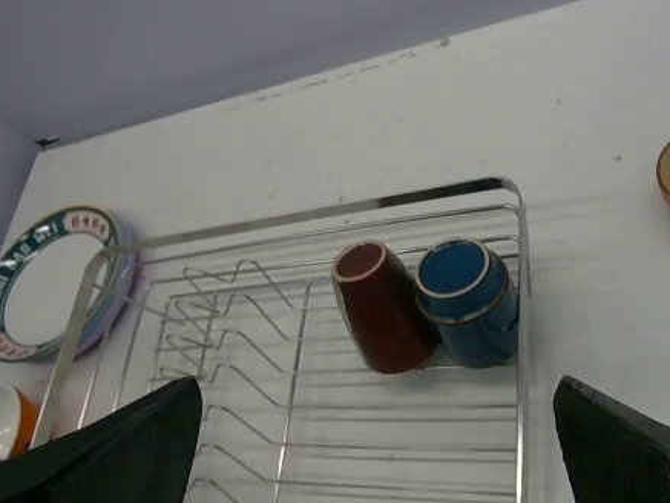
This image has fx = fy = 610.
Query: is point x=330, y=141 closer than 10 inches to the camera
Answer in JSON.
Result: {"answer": false}
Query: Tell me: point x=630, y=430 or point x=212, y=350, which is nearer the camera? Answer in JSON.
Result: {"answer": "point x=630, y=430"}
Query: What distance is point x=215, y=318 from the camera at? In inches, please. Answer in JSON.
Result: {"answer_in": 24.2}
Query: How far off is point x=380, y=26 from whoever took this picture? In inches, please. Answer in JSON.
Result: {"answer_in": 26.9}
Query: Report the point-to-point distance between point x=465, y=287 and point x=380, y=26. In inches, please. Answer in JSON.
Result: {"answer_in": 16.3}
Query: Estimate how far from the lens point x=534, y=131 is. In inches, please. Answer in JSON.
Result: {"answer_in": 20.9}
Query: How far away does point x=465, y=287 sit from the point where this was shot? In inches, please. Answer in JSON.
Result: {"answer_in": 14.5}
